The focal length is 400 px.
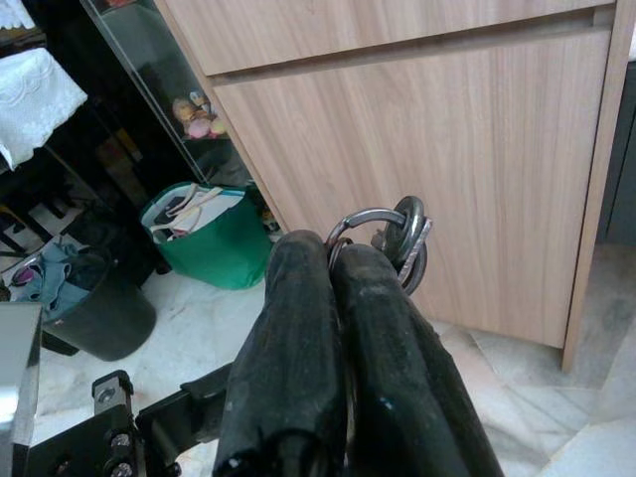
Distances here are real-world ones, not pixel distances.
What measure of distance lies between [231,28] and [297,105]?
0.455 feet

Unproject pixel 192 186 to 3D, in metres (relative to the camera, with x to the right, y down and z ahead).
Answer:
(-0.434, -0.170, 1.422)

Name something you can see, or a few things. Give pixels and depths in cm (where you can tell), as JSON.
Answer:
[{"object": "green bag", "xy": [204, 234], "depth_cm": 119.2}, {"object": "metal ring", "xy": [373, 226]}]

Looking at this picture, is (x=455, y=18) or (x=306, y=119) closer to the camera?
(x=455, y=18)

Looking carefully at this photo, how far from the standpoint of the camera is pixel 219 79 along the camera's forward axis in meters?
0.684

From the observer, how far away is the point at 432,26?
42.8cm

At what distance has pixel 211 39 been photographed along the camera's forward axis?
59.1 centimetres

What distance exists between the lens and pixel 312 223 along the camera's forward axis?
83.4cm

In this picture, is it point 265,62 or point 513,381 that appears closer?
point 265,62

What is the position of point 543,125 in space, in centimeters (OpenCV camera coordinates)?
(25.9, -12.3, 45.1)

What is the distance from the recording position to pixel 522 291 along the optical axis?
67.8 cm

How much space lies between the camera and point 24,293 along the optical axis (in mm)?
1304

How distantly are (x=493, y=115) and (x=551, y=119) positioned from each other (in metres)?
0.060

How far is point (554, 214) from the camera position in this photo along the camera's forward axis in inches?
20.98

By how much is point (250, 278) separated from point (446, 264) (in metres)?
0.714

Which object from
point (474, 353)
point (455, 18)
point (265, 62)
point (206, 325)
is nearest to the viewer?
point (455, 18)

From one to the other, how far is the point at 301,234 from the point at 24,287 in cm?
157.1

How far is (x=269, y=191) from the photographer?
82.0 cm
